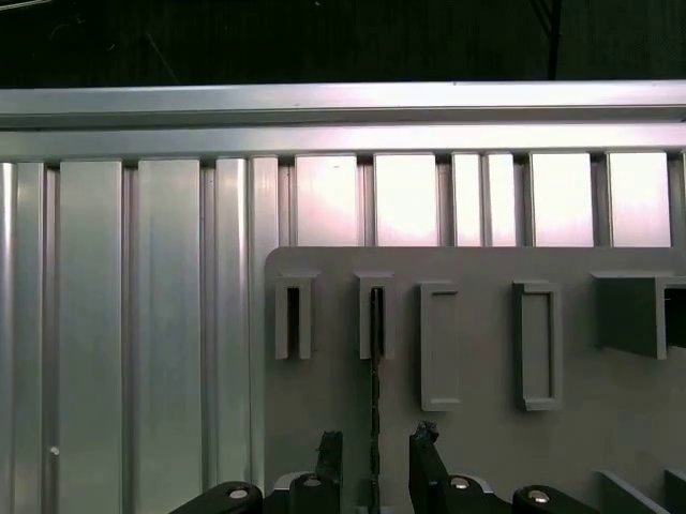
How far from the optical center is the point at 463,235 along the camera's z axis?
0.211 m

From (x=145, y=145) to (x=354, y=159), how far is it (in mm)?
104

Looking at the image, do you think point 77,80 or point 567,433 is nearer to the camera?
point 567,433

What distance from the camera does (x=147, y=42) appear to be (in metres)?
1.026

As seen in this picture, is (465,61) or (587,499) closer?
(587,499)

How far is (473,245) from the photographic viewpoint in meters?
0.211

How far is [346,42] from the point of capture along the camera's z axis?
40.55 inches

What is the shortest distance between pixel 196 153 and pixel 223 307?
0.256 ft

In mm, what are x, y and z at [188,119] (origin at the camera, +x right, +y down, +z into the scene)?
(-78, -73, 214)

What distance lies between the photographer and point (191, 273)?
0.209 metres

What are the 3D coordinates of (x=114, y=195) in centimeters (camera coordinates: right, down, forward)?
(-11.3, -3.3, 21.0)

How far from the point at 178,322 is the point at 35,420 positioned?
0.084 meters

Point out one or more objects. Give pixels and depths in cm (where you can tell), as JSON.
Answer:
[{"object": "ribbed metal table", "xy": [138, 322], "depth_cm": 20.7}, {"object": "grey fixture plate", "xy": [322, 428]}]

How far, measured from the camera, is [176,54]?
1.025m

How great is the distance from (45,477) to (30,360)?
0.057 m

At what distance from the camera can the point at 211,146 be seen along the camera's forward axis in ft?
0.692

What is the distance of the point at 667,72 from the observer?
104.4 centimetres
